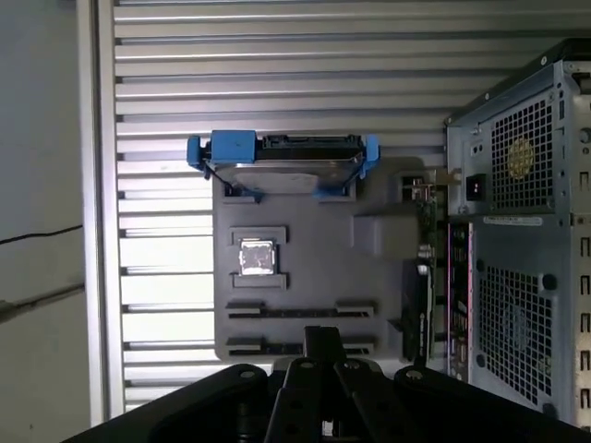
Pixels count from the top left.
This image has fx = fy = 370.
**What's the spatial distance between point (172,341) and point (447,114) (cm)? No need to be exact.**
37 centimeters

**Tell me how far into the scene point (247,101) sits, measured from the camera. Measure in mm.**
375 millimeters

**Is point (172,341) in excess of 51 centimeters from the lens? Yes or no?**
no

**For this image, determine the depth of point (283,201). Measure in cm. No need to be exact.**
37 centimeters

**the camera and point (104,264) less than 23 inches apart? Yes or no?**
yes

